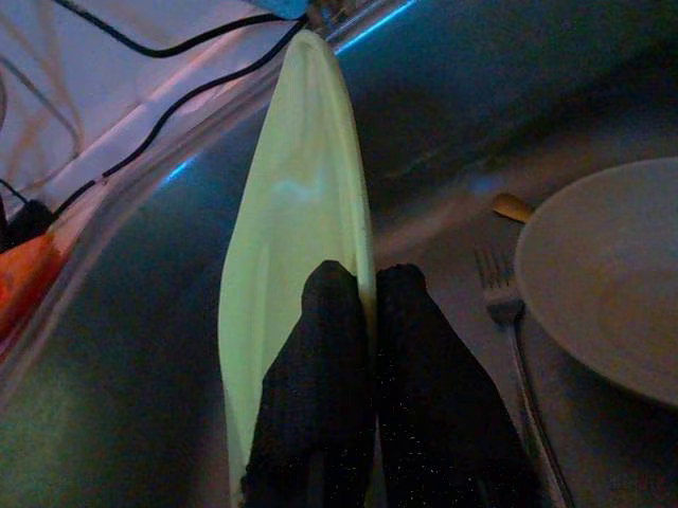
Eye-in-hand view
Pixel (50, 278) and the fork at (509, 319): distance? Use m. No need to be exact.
Looks like 0.36 meters.
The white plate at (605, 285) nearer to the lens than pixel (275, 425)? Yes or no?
No.
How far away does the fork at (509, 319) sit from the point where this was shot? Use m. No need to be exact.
Looks like 0.29 meters.
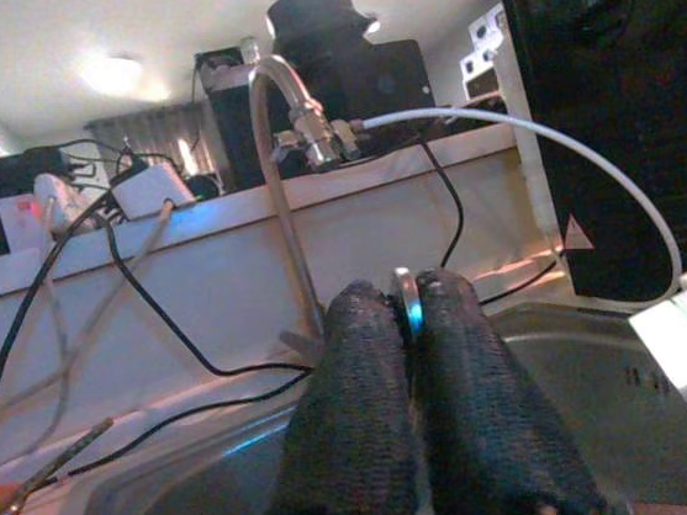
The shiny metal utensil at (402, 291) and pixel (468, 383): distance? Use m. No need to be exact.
Looks like 0.03 meters.
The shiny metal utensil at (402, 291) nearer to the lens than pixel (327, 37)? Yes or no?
Yes.
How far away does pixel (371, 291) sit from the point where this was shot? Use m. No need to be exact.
Looks like 0.09 meters.
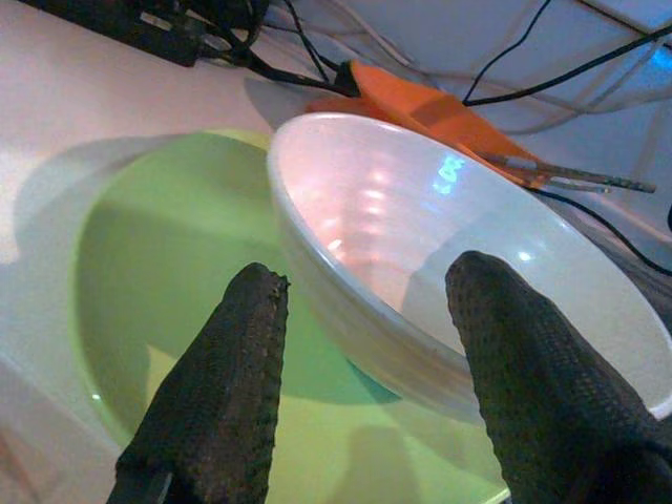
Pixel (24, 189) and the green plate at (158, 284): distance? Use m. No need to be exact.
Looks like 0.09 meters.
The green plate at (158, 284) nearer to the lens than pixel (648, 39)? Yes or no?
Yes.
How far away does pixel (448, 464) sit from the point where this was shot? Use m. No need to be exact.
Looks like 0.16 meters.
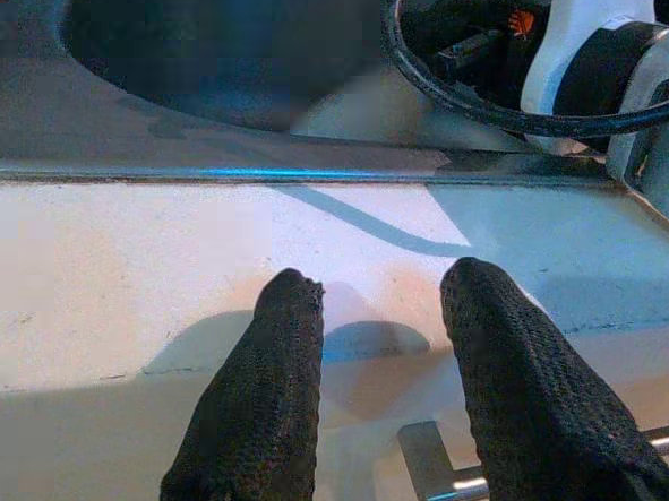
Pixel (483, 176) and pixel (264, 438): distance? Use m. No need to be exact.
Looks like 0.14 meters.
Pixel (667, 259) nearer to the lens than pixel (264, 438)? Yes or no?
No.
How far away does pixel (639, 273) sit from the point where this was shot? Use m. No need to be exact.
Looks like 0.14 meters.
